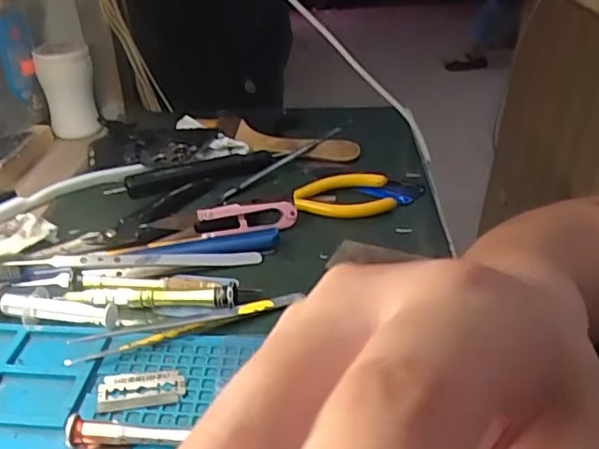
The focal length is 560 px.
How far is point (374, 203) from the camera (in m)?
0.412
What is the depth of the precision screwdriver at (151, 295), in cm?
32.5
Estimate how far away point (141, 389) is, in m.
0.272
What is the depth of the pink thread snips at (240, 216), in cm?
38.6
